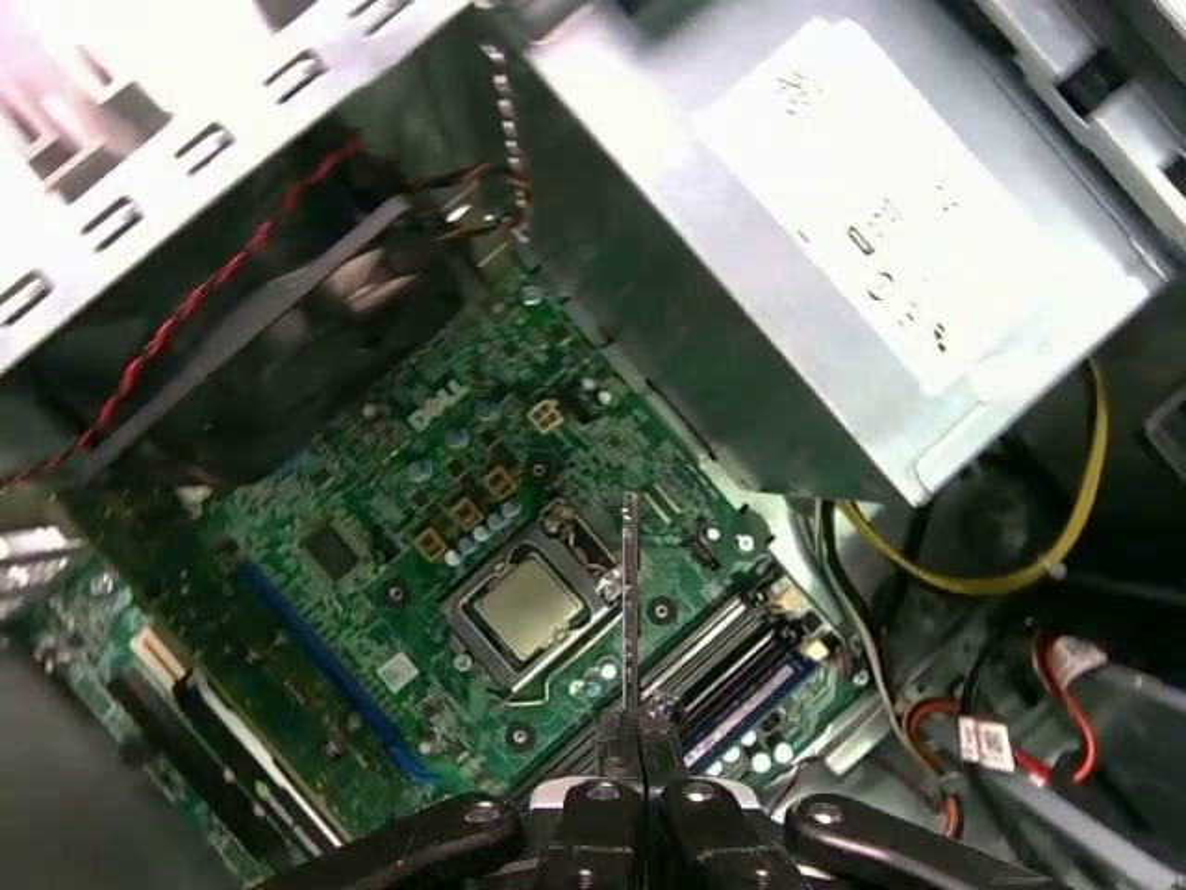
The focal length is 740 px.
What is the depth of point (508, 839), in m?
0.096
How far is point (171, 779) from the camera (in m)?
0.285
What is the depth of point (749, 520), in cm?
30.8
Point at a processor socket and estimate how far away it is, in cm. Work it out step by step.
Position in the image: (532, 601)
Opposite edges: (475, 656), (599, 543)
Apparent size = sqrt((599 - 475)^2 + (656 - 543)^2) = 168 px
Real size: about 6.5 cm
Depth = focal length * real size / apparent size = 740 * 6.5 / 168 = 28.6 cm
